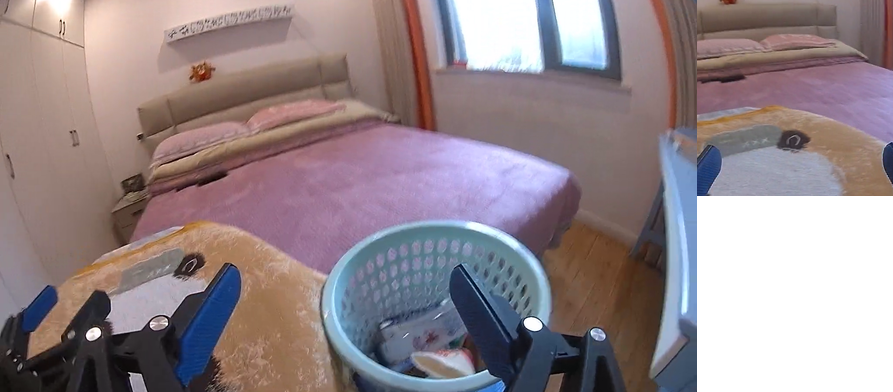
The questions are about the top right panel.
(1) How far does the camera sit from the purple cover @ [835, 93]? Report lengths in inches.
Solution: 43.3 inches
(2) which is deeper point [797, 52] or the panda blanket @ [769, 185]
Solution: point [797, 52]
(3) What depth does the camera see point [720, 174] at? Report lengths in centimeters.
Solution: 25.3 centimeters
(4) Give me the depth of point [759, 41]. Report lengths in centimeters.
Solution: 201.3 centimeters
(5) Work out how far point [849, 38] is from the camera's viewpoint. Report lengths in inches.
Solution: 105.2 inches
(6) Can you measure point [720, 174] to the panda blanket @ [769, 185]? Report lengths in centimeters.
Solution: 7.2 centimeters
